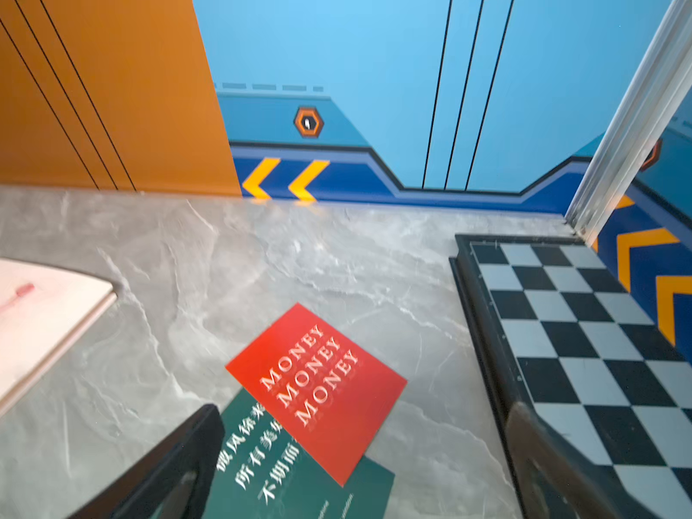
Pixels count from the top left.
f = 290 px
Camera-to-checkerboard @ x=586, y=359 range?
[1] 230 mm
[2] 125 mm
1
camera to the dark green card @ x=299, y=485 distance pls
[1] 211 mm
[2] 106 mm
[3] 420 mm
1
What is the distance between the camera and the red MONEY card @ x=316, y=390?
[1] 562 mm
[2] 382 mm
[3] 260 mm
[4] 177 mm
3
Which of the surface at x=95, y=145 and the surface at x=47, y=247 is at the front, depth-wise?
[1] the surface at x=95, y=145
[2] the surface at x=47, y=247
2
Does the surface at x=636, y=356 appear closer to the camera than the surface at x=681, y=195 in this picture?
[1] No
[2] Yes
2
What's the extra depth of the surface at x=49, y=106 beyond the surface at x=554, y=112?
[1] 58 mm
[2] 23 mm
[3] 94 mm
[4] 37 mm
3
What's the camera depth reading for the surface at x=575, y=467?
[1] 9 mm
[2] 33 mm
[3] 17 mm
[4] 65 mm
4
